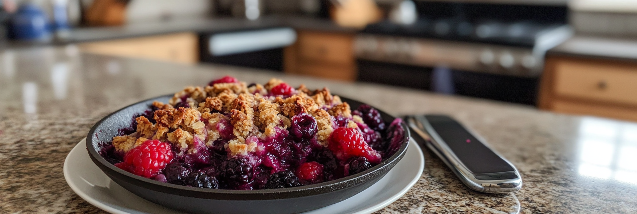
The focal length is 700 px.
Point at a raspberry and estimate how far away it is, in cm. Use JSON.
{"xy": [148, 158], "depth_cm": 34.7}
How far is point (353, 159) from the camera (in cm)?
36.5
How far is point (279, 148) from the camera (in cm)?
37.2
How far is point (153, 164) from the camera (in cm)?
34.8
